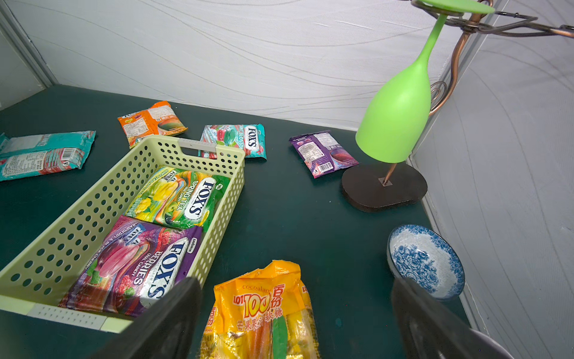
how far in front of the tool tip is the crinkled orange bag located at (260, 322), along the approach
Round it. ~9 centimeters.
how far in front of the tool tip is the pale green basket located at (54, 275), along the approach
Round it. ~13 centimeters.
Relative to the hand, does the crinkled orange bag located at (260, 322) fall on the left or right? Left.
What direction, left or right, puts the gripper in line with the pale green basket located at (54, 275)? Left.
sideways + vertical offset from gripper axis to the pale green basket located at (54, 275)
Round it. 33 centimeters to the left; 15 centimeters down.
